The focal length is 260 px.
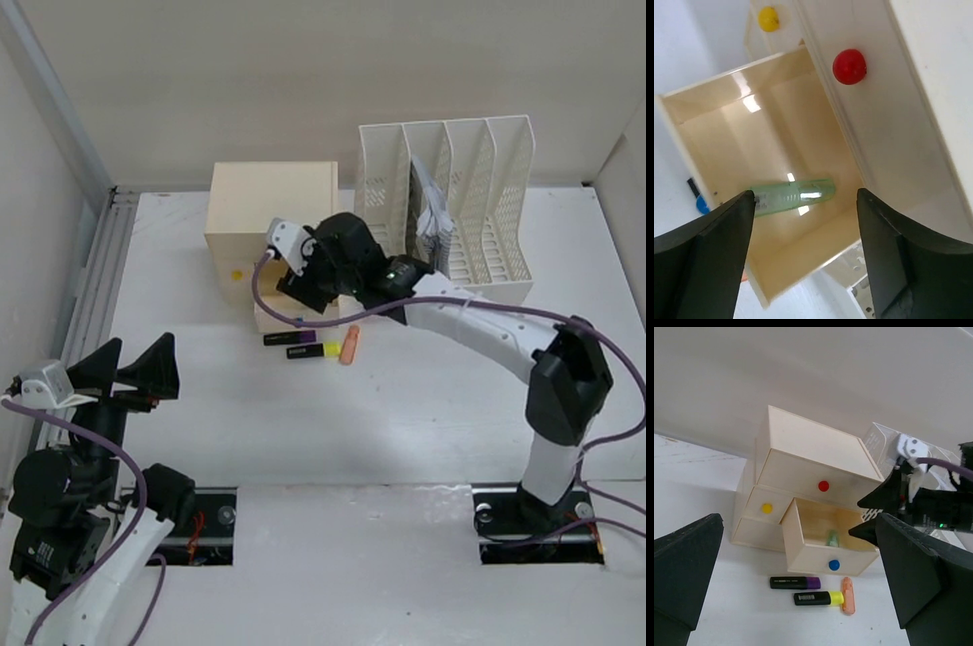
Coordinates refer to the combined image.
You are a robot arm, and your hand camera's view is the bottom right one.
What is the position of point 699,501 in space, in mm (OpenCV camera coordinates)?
(-254, 33, 572)

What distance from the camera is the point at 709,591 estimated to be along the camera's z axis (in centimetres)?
43.2

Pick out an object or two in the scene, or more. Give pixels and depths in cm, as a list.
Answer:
- purple-capped highlighter [796, 582]: 50.5 cm

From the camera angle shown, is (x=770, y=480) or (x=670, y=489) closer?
(x=770, y=480)

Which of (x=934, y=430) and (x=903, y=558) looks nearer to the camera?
(x=903, y=558)

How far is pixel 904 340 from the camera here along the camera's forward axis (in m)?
0.668

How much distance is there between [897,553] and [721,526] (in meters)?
0.098

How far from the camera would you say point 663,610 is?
3.52 inches

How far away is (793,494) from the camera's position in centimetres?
46.4

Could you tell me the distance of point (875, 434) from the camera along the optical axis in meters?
0.639

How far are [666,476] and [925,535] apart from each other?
24.28 inches

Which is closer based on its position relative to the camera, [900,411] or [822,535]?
[822,535]

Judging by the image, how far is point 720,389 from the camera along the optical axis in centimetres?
66.9

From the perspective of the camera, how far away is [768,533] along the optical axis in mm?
521

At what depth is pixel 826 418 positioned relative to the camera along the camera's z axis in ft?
2.529

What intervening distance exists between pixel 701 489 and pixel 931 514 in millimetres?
494

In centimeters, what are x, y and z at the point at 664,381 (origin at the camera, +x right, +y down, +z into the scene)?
(-36.9, -26.2, 63.5)

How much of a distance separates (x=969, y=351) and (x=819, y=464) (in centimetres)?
60.0
